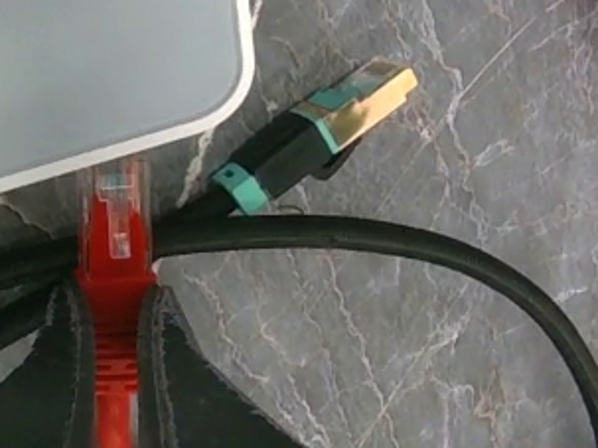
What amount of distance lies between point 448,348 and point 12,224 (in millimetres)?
121

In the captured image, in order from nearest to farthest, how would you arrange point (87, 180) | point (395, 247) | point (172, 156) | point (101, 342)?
point (101, 342) < point (87, 180) < point (172, 156) < point (395, 247)

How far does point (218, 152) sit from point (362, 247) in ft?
0.133

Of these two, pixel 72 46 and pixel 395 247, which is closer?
pixel 72 46

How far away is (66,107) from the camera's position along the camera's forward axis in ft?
0.409

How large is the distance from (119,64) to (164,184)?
0.129ft

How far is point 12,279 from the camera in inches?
5.70

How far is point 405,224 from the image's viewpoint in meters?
0.203

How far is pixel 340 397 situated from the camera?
0.208 metres

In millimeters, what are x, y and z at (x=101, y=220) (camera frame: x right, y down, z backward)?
(-32, -1, -136)

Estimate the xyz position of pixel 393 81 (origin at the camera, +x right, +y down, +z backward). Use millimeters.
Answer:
(18, -28, -174)

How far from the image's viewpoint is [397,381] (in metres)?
0.218

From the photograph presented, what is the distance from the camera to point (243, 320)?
184 millimetres

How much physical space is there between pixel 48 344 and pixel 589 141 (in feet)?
0.540

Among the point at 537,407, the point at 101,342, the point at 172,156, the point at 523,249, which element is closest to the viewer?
the point at 101,342

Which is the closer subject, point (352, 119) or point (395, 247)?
point (352, 119)

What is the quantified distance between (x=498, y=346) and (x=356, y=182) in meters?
0.072

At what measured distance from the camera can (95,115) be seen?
128 millimetres

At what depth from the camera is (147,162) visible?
157 mm

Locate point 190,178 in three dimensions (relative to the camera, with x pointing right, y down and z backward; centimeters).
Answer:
(-2.2, -0.9, -16.6)

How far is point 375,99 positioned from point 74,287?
2.78 inches

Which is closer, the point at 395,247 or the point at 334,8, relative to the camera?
the point at 334,8

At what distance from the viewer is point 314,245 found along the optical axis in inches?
7.13
